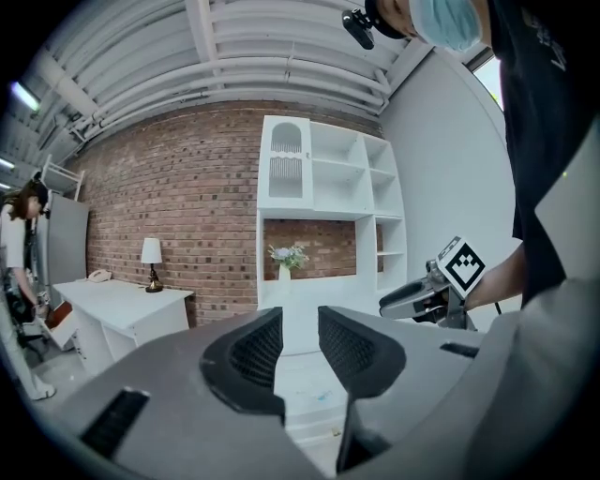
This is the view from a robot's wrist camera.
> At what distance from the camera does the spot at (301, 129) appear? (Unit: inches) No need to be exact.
Roughly 31 in.
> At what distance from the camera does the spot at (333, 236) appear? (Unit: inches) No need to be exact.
Roughly 44 in.
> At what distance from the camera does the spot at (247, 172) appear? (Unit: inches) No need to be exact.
Roughly 41 in.
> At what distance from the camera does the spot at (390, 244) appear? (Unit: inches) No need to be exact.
Roughly 41 in.
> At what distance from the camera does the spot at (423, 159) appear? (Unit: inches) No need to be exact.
Roughly 37 in.
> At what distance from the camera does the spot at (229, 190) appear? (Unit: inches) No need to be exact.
Roughly 39 in.
